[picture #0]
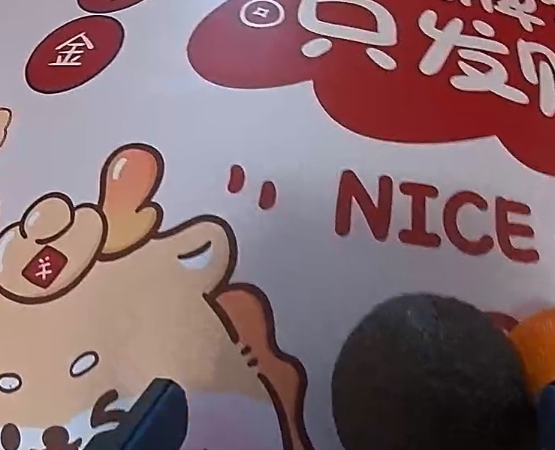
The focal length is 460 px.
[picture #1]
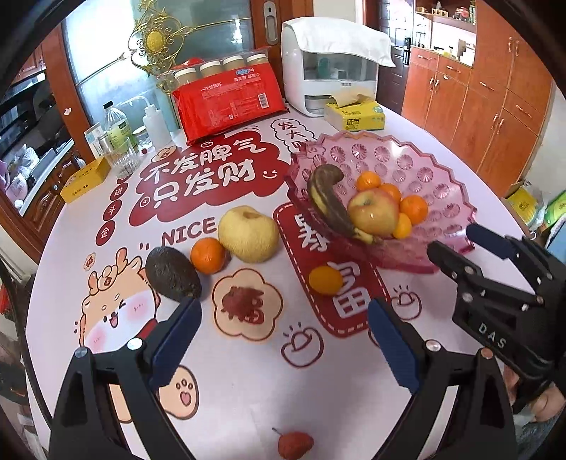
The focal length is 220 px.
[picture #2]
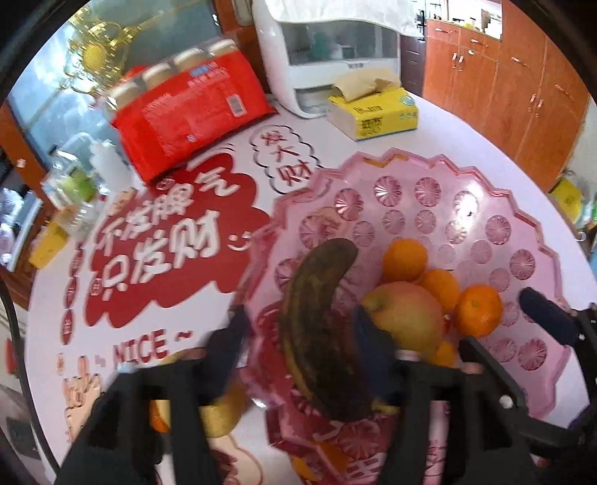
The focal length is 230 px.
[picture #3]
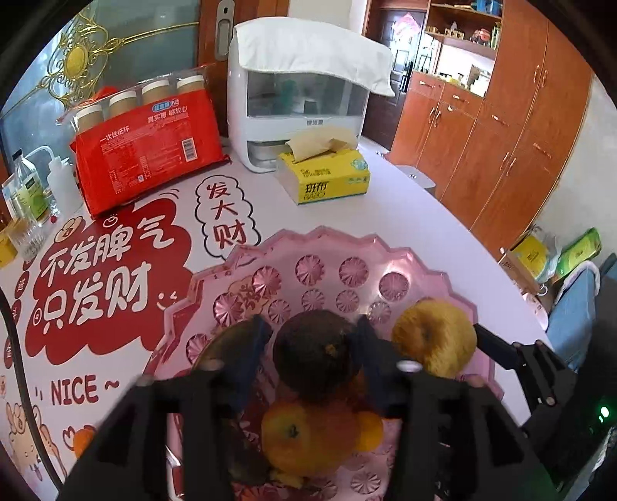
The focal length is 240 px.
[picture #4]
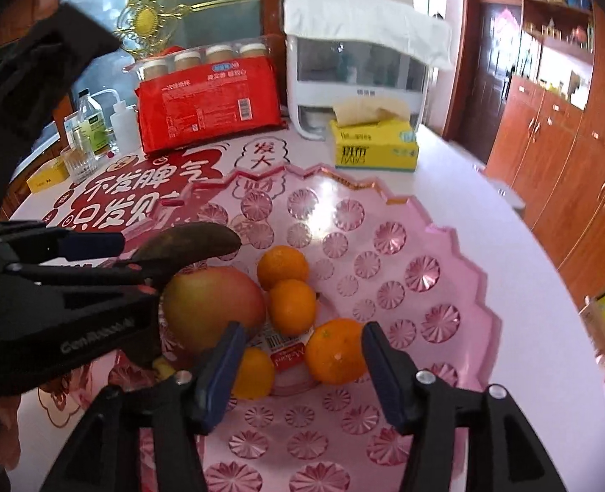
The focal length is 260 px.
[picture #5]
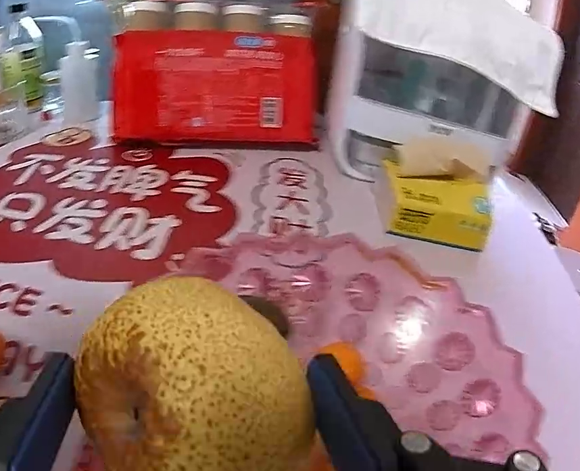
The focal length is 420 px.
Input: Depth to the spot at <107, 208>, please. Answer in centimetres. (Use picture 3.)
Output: 29.1
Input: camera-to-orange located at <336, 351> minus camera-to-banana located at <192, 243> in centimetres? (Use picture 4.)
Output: -4.0
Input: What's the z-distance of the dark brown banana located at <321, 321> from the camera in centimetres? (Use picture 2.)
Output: 12.4
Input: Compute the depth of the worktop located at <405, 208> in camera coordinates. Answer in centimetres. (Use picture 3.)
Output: 39.5
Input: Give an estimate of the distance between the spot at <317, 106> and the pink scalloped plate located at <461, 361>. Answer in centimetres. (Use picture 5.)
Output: 46.5
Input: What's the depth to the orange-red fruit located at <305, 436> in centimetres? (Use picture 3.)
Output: 11.4
